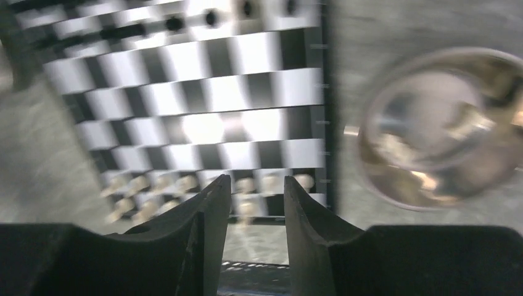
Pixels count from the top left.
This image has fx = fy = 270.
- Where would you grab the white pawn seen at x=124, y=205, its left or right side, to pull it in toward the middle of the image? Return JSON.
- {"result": "right"}
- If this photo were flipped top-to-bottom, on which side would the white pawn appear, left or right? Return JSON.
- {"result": "left"}
